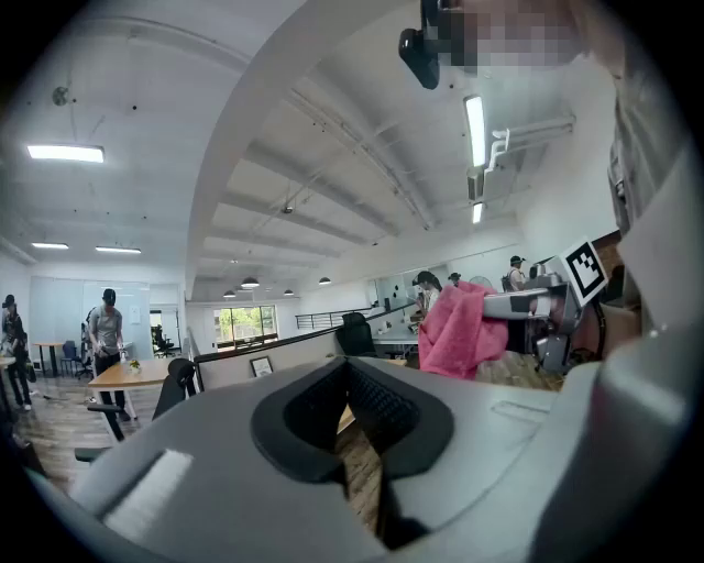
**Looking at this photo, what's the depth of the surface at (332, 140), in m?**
2.10 m.

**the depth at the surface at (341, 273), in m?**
7.11 m.

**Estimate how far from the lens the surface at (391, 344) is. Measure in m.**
1.98 m.

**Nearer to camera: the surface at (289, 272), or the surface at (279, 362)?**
The surface at (279, 362).

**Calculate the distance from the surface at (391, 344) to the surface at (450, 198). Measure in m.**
4.12 m.

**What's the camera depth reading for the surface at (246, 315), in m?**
5.94 m.

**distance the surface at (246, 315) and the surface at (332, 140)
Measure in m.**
6.48 m.

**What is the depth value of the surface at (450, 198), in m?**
3.77 m.

